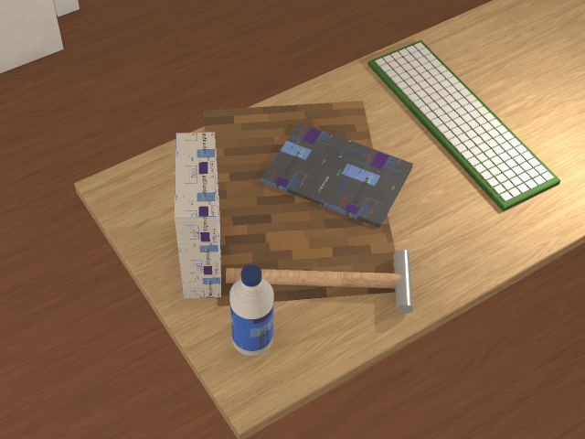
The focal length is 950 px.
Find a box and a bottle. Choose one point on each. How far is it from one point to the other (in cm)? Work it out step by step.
Box: at (197, 214), depth ≈ 139.2 cm
Bottle: at (251, 312), depth ≈ 139.9 cm
Difference across the image ≈ 16.4 cm
Depth difference = 139.9 − 139.2 = 0.7 cm
Total distance = √(difference across the image² + depth difference²) = √(16.4² + 0.7²) = 16.4 cm
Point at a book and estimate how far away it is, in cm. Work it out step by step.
Position in the image: (338, 174)
Edge pixels: (280, 150), (396, 195)
Span in pixels = √((396 − 280)² + (195 − 150)²) = 124 px
Actual span ≈ 23.0 cm
Distance = focal length × actual span / span in pixels = 950 × 23.0 / 124 = 176.2 cm
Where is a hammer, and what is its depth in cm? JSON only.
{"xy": [345, 279], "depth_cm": 156.2}
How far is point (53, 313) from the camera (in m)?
2.381
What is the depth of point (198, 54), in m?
2.979
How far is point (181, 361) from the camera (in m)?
2.305
